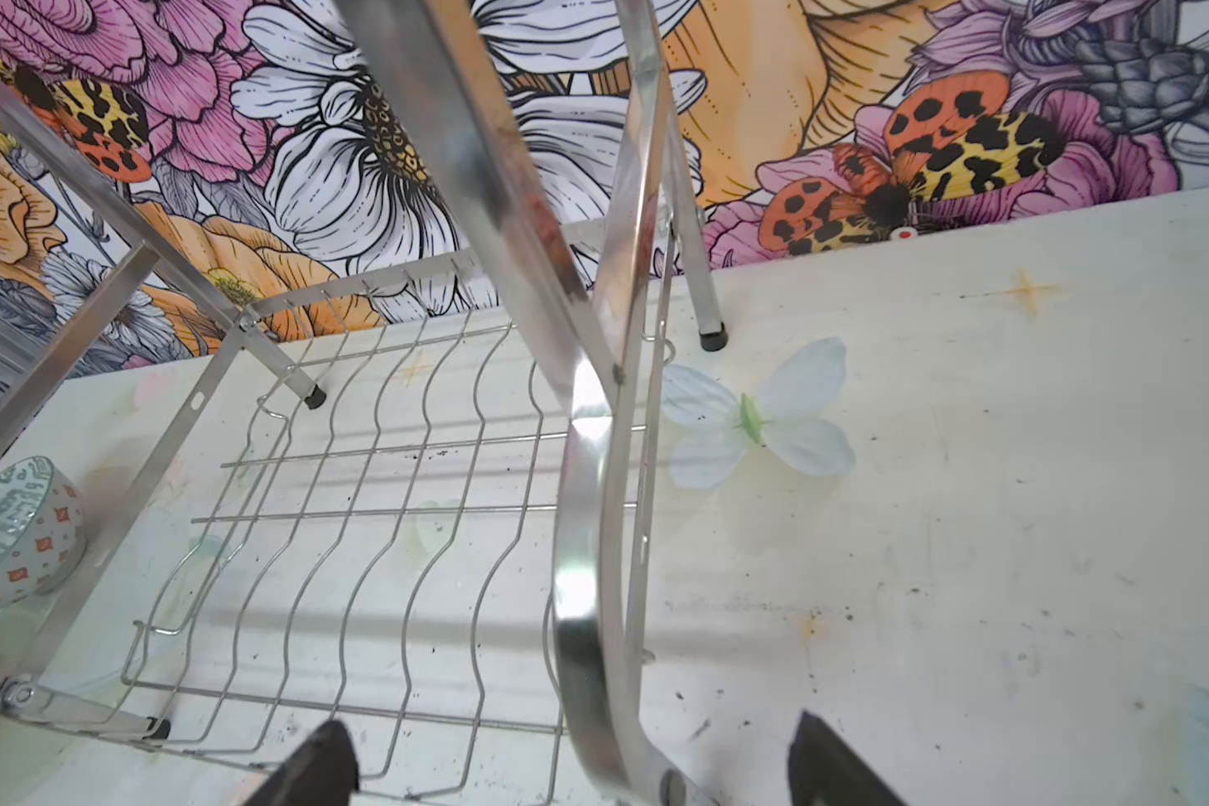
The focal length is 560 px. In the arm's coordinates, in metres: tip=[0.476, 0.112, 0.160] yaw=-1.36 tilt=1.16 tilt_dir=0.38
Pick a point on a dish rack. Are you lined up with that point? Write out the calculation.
Dish rack: pixel (461, 435)
Spot straight below the gripper: (605, 771)
Offset right in the image ≈ -0.129 m
Offset up in the image ≈ 0.205 m
Image right, in the arm's axes = (cos(yaw), sin(yaw)) = (cos(-1.36), sin(-1.36)) = (0.209, -0.978)
Image up, in the arm's axes = (-sin(yaw), cos(yaw)) = (0.978, 0.209)
Move = offset right × image right + offset up × image up = -0.129 × (0.209, -0.978) + 0.205 × (0.978, 0.209) = (0.174, 0.169) m
Target = tip + move = (0.476, 0.112) + (0.174, 0.169) = (0.650, 0.281) m
Length of the move = √(0.174² + 0.169²) = 0.243 m
Lined up (within 0.02 m)? 0.243 ≥ 0.02, so no
